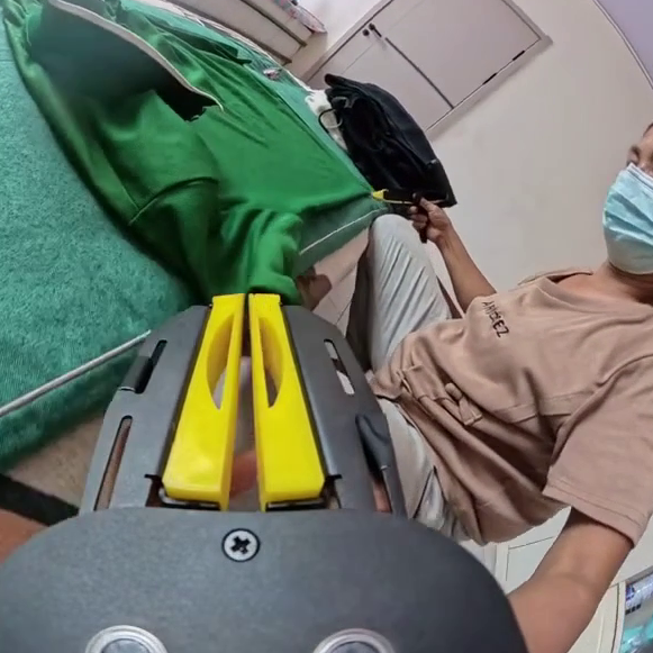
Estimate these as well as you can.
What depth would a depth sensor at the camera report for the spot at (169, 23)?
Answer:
48.4 centimeters
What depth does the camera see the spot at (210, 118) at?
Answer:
39.9 centimeters
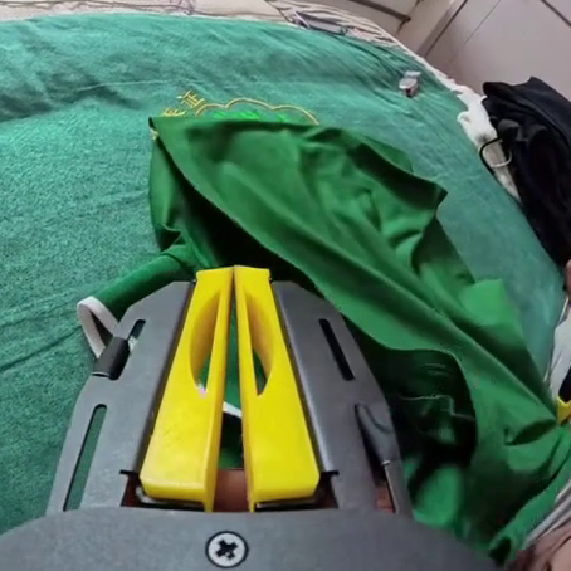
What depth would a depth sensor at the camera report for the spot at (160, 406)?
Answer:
7.5 centimeters
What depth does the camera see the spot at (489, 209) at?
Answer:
66.3 centimeters
